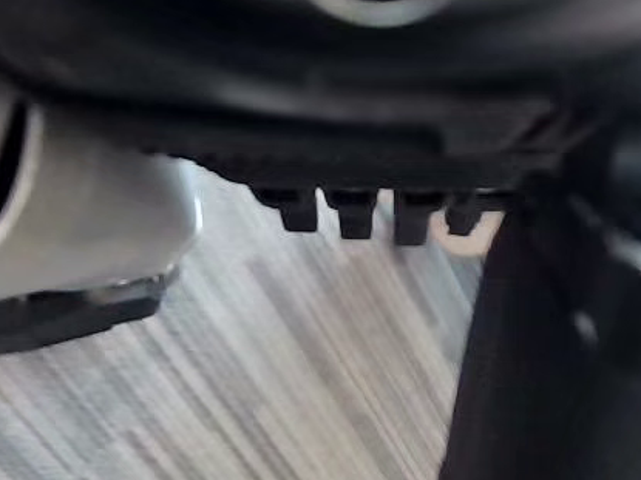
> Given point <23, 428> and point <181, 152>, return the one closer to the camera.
point <181, 152>
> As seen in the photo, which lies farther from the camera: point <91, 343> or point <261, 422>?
point <261, 422>
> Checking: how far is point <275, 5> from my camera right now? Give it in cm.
5.0 cm
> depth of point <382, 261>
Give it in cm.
83.6 cm
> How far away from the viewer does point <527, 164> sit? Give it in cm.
6.2 cm
